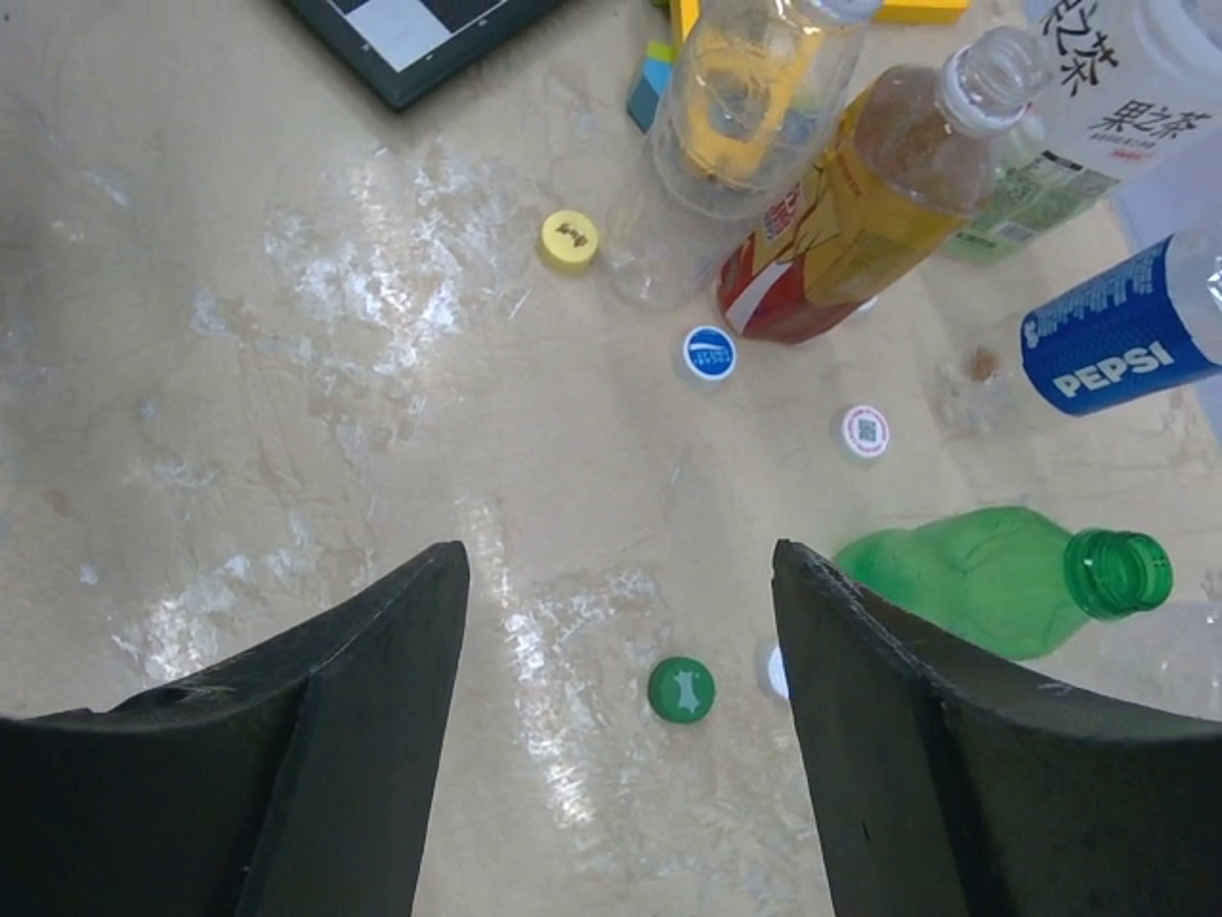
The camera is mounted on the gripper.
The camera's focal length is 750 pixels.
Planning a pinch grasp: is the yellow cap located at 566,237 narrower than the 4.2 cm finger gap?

yep

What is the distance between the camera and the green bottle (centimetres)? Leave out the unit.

28.2

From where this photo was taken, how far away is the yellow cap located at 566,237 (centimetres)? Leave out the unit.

37.2

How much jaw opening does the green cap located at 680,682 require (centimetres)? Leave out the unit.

3.1

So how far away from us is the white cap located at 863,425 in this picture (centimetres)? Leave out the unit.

40.2

